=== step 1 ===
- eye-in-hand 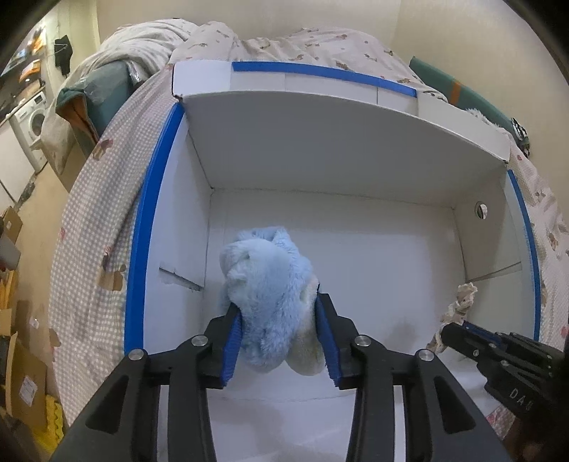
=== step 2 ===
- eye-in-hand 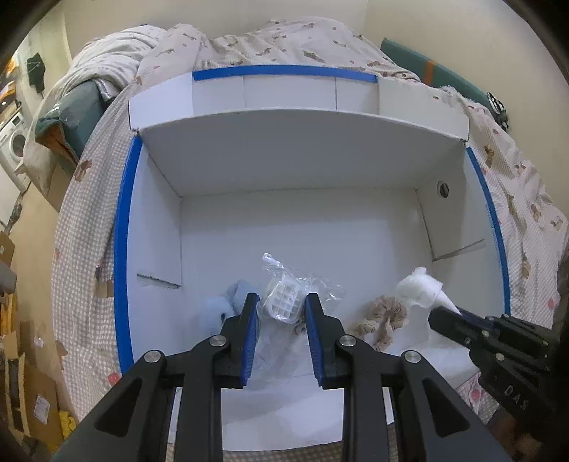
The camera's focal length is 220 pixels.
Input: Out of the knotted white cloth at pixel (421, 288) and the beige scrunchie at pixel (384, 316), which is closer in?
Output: the knotted white cloth
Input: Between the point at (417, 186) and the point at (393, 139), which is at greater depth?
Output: the point at (417, 186)
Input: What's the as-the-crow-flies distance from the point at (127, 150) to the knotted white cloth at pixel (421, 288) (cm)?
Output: 46.7cm
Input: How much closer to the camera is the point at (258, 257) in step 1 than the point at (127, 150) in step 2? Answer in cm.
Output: 20.1cm
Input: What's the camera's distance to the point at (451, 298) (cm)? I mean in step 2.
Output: 21.8cm
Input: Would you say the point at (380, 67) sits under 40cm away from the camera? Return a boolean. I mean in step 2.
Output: false
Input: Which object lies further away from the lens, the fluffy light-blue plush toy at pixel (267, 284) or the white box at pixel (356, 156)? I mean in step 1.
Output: the white box
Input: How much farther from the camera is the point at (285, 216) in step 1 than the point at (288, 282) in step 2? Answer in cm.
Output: 10.5cm
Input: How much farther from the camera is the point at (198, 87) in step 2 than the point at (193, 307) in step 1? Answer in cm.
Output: 12.0cm
